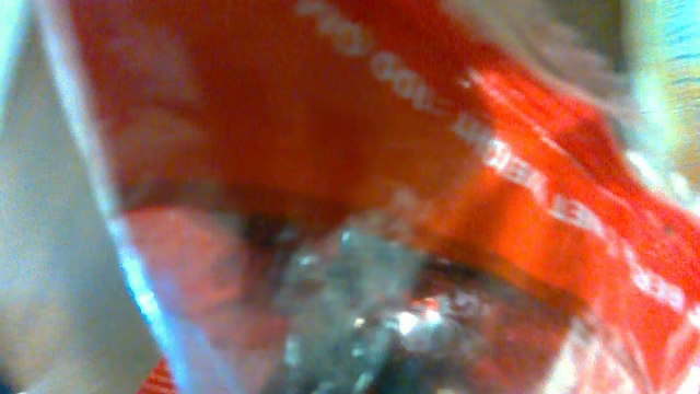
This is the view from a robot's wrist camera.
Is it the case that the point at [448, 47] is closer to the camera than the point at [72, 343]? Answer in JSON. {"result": true}
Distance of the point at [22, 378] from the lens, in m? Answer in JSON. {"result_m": 0.407}
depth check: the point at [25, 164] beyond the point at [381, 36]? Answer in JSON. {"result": true}
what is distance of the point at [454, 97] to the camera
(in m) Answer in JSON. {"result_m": 0.208}
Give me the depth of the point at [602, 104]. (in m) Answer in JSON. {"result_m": 0.185}
